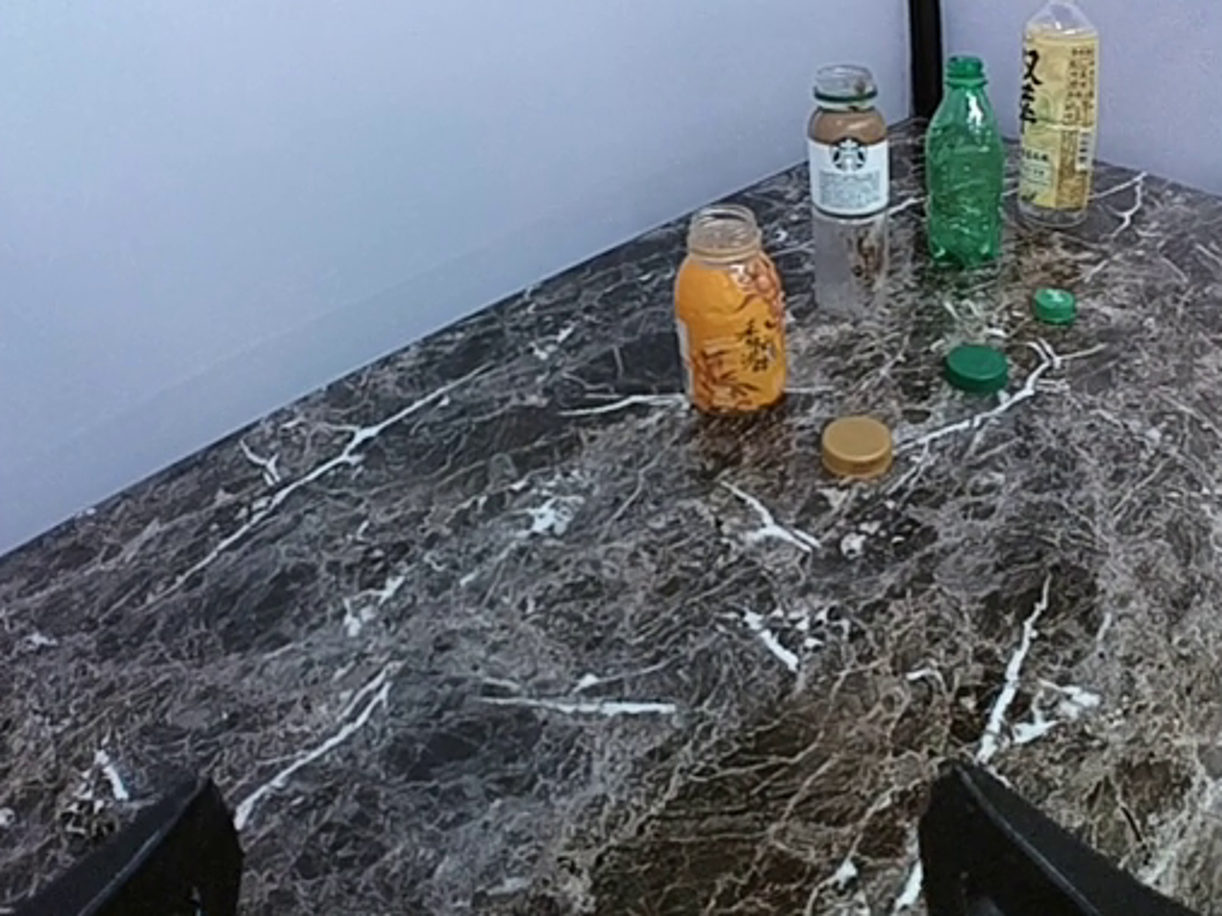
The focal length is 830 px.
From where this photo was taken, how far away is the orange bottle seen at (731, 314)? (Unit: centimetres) 43.9 cm
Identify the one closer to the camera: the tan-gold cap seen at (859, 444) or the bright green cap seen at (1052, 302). the tan-gold cap
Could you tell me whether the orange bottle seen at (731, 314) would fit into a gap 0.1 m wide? yes
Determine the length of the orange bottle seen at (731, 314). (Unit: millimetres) 119 mm
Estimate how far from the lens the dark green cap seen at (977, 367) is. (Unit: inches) 18.1 in
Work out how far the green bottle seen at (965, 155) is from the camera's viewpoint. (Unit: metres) 0.532 m
